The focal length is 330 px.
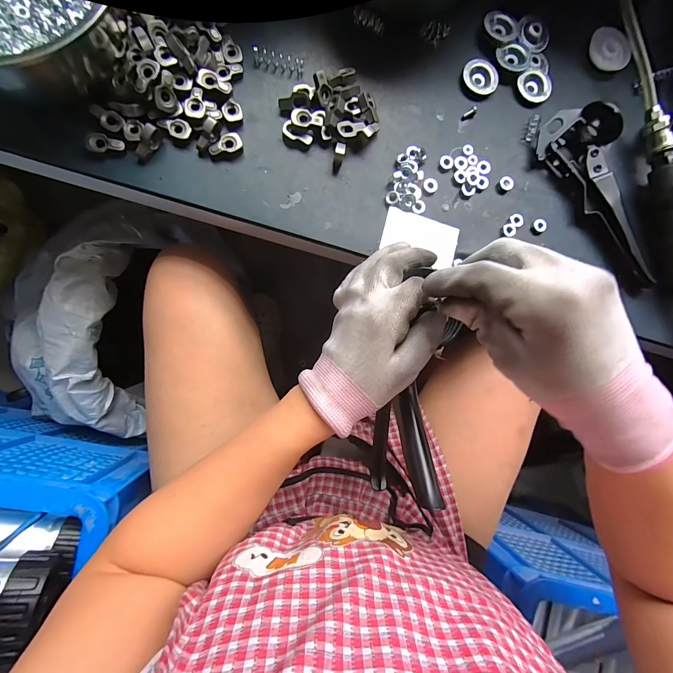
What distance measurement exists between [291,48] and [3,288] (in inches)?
27.74

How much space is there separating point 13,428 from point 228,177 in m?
0.54

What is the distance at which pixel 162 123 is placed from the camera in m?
0.29

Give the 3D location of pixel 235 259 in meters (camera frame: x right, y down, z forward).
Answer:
(-0.198, -0.151, 0.652)

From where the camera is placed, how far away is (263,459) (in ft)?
0.80

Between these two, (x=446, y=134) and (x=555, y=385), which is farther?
(x=446, y=134)

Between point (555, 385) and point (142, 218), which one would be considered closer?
point (555, 385)

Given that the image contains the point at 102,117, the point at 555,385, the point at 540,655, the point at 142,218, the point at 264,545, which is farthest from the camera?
the point at 142,218

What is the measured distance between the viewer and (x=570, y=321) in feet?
0.51

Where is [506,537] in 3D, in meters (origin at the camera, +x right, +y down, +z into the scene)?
(0.284, 0.336, 0.553)

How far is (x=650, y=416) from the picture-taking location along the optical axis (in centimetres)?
17.4

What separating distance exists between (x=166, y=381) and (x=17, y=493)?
182 mm

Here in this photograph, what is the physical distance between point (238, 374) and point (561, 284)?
1.039 feet

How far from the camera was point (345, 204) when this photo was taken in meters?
0.32

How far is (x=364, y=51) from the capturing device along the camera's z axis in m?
0.33

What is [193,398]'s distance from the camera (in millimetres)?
348

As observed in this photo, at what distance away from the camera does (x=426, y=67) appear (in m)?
0.34

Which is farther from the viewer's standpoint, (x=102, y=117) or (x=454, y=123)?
(x=454, y=123)

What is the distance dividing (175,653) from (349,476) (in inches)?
8.72

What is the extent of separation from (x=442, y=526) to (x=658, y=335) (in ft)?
1.04

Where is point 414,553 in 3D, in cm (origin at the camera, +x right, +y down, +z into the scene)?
(5.9, 16.5, 25.1)

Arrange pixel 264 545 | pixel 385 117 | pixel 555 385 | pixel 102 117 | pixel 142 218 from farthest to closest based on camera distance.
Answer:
pixel 142 218, pixel 385 117, pixel 102 117, pixel 264 545, pixel 555 385

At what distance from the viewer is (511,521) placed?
644mm
